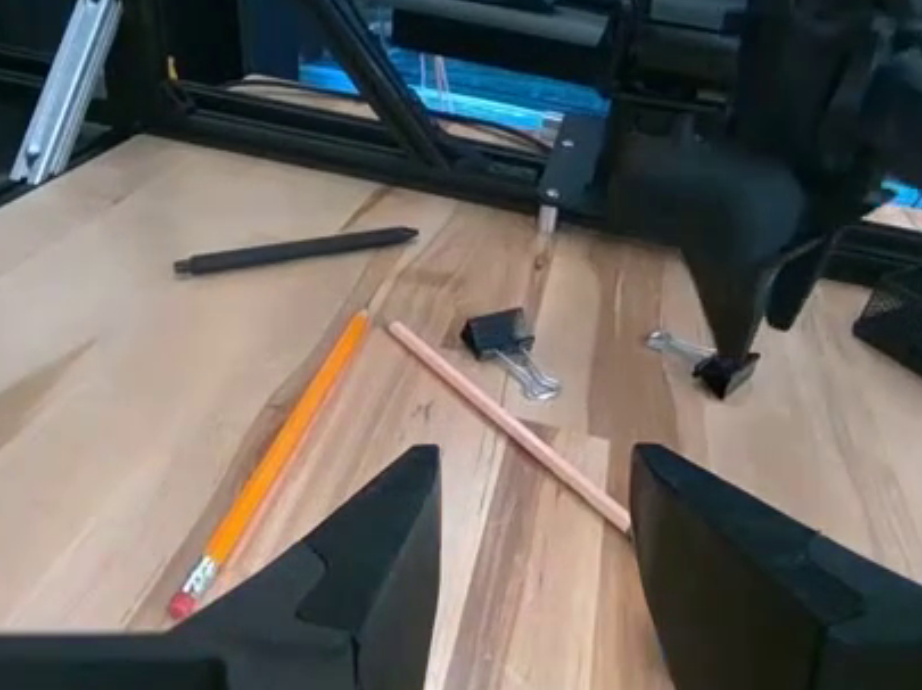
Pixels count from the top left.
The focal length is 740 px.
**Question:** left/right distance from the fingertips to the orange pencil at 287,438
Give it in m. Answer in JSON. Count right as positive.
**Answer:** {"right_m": -0.086}

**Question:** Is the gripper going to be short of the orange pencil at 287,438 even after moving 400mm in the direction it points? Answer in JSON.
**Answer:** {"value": false}

